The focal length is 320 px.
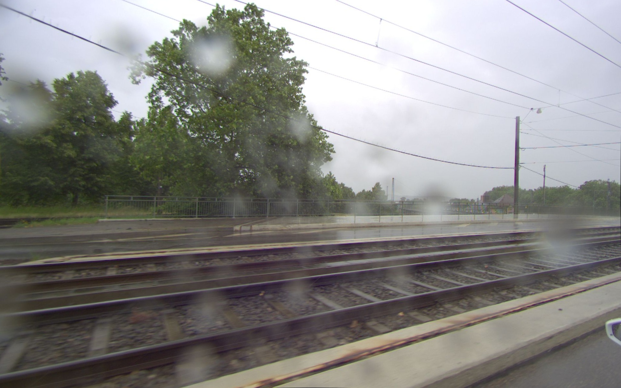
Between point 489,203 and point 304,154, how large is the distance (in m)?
23.1

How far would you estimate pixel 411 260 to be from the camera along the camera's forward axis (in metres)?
7.18

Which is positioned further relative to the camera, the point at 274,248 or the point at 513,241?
the point at 513,241

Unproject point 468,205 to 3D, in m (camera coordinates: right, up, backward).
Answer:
(15.95, -0.93, -32.58)

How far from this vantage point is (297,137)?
63.4 ft

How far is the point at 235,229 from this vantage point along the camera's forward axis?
15.7m

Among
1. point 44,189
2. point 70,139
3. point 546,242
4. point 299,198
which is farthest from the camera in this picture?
point 70,139

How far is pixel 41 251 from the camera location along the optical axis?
6855 mm

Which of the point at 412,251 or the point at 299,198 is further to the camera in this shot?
the point at 299,198

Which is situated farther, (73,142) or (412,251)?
(73,142)

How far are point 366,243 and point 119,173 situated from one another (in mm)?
31622

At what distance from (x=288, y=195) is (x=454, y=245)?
14.9 metres

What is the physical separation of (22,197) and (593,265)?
12907 mm

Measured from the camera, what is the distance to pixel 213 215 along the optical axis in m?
19.6

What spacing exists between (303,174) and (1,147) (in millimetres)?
15866

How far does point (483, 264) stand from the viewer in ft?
23.4

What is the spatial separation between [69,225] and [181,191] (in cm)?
749

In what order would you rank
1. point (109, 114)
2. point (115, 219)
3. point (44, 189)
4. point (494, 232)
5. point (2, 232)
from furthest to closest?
point (109, 114) → point (115, 219) → point (494, 232) → point (44, 189) → point (2, 232)

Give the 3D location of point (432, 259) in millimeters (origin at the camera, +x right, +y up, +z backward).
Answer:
(2732, -1375, -7268)

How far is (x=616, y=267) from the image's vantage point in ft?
23.5

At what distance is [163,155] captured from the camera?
1689 centimetres

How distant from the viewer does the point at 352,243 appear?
368 inches

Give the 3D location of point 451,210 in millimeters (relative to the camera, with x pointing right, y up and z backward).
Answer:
(13643, -1342, -31280)
